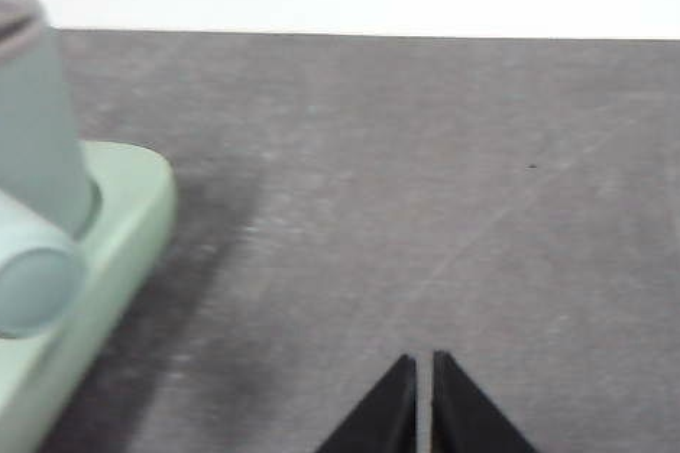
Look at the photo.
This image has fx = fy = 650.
[request] Distance from the jaw tips to the steamer at column 5, row 119 along the approach axis? Tell me briefly.
[reply] Around 12.1 cm forward.
[request] Does the end effector need a leftward or rightward shift to align with the steamer at column 5, row 119? Answer in a sentence.
[reply] I'm going with left.
